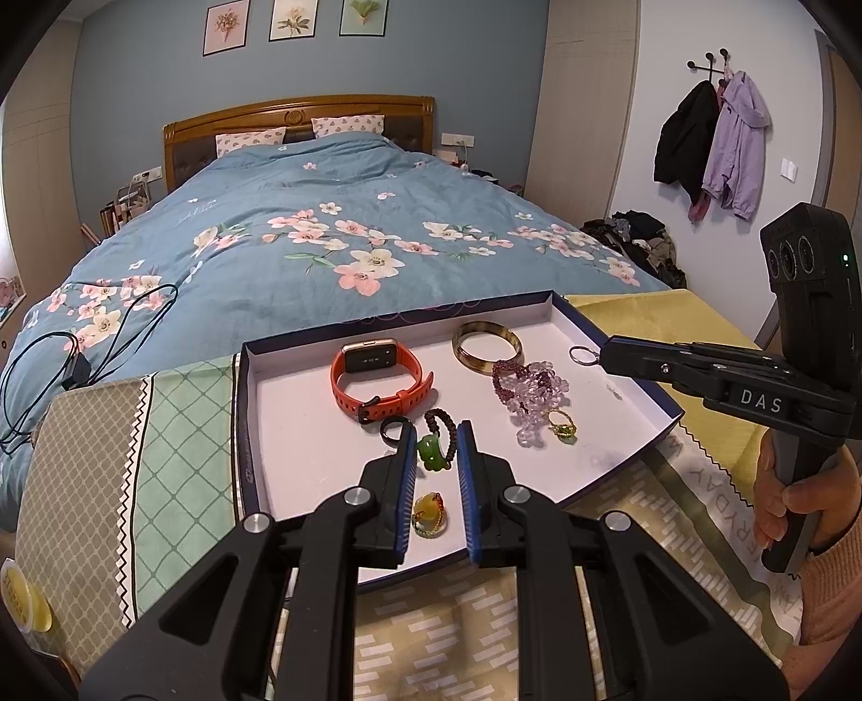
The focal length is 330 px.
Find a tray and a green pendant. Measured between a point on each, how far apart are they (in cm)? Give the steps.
Tray: pixel (300, 451), depth ≈ 19.5 cm
Green pendant: pixel (429, 446), depth ≈ 12.5 cm
Difference across the image ≈ 8.9 cm
Depth difference = 19.5 - 12.5 = 7.0 cm
Distance = √(difference across the image² + depth difference²) = √(8.9² + 7.0²) = 11.3 cm
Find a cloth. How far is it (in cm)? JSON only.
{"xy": [680, 137], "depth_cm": 101.2}
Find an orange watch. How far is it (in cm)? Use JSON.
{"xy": [381, 354], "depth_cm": 25.0}
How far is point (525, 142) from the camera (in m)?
2.223
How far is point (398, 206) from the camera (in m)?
0.940
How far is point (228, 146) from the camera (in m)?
1.384
